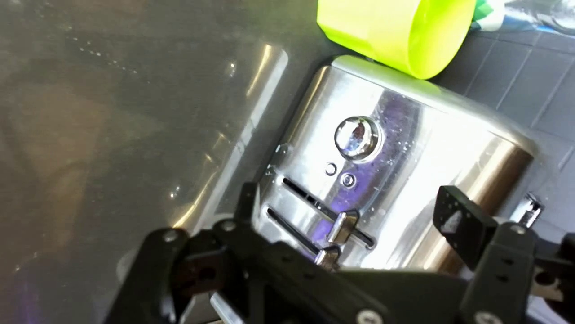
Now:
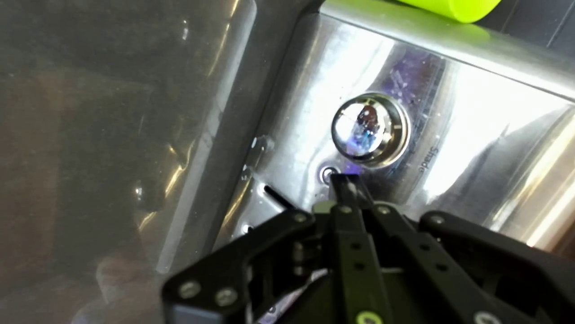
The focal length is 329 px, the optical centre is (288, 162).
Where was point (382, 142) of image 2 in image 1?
[365, 146]
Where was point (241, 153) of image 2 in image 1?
[265, 157]
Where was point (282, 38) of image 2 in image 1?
[304, 80]
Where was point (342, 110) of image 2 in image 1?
[341, 125]
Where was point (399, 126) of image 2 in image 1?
[376, 136]
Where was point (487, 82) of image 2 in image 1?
[428, 112]
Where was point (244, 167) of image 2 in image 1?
[268, 166]
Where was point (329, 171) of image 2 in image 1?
[331, 166]
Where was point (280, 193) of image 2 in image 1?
[294, 183]
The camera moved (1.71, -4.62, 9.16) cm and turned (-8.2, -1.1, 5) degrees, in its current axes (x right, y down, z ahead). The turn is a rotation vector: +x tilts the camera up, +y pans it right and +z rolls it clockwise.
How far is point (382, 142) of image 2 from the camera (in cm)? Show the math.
Match in image 1: (365, 146)
Lens distortion: small
Corrected for the turn = (365, 146) rotated by (8.2, 1.1, -5) degrees = (369, 91)
Disparity in y = 91 - 142 = -51 px
Pixels from centre = 91 - 162 = -71 px
Depth = (focal length * move down - pixels from centre * move ahead) / disparity = (329 * (-4.62) - (-71) * 9.16) / (-51) = (-1519.98 - (-650.36)) / (-51) = -869.62 / (-51) = 17.1 cm
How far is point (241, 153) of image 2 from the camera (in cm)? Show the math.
Match in image 1: (265, 157)
Lens distortion: small
Corrected for the turn = (265, 157) rotated by (8.2, 1.1, -5) degrees = (269, 111)
Disparity in y = 111 - 153 = -42 px
Pixels from centre = 111 - 162 = -51 px
Depth = (focal length * move down - pixels from centre * move ahead) / disparity = (329 * (-4.62) - (-51) * 9.16) / (-42) = (-1519.98 - (-467.16)) / (-42) = -1052.82 / (-42) = 25.1 cm
